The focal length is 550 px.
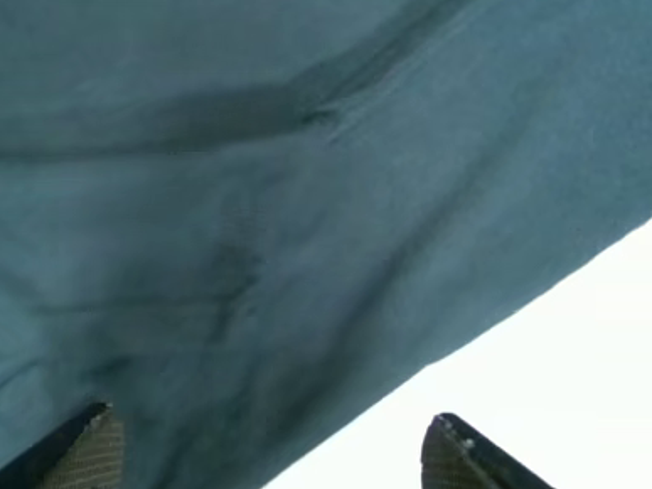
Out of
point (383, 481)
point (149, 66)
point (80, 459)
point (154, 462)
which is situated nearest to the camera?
point (80, 459)

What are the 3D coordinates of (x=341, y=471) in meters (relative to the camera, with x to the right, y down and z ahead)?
(0.006, 0.094, 0.229)

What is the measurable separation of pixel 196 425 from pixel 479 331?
0.393 feet

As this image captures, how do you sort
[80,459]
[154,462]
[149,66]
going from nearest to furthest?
1. [80,459]
2. [149,66]
3. [154,462]

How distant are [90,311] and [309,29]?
133 millimetres

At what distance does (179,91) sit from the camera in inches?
7.64

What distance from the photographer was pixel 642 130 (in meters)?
0.221

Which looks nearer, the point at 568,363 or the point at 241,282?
the point at 241,282

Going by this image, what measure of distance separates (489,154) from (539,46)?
0.044m

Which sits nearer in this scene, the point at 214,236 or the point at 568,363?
the point at 214,236

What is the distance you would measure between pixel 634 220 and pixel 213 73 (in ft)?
0.575

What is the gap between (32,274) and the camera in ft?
0.639

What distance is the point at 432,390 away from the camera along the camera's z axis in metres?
0.230

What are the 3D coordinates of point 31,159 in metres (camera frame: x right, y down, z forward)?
(-0.107, -0.031, 0.189)

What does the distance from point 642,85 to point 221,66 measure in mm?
160

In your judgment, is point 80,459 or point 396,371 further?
point 396,371

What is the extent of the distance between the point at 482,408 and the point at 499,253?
0.066 m

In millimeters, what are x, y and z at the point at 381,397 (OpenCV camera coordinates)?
(22, 62, 227)

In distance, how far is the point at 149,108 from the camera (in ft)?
0.634

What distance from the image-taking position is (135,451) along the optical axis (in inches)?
8.28

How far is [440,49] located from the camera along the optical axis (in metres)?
0.205

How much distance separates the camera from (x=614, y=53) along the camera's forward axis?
21.4 cm

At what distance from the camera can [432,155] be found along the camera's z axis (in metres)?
0.211
